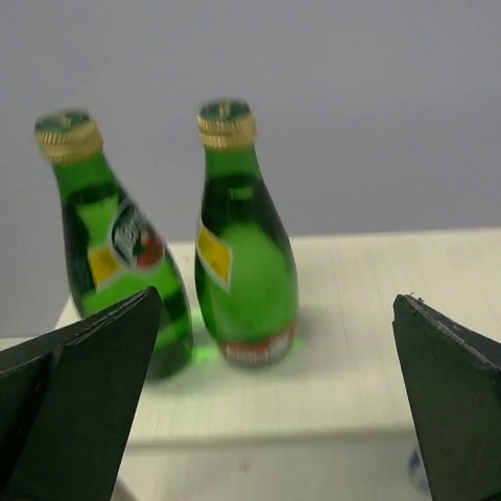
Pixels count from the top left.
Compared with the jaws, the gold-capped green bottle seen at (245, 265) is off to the left.
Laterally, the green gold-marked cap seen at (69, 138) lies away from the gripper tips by 97 millimeters to the left.
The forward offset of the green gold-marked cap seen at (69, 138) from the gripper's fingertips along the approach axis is 76 millimeters.
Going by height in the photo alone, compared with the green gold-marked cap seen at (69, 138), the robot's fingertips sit lower.
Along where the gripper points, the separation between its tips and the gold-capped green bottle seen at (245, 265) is 59 millimeters.
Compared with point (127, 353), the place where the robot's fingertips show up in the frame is higher.
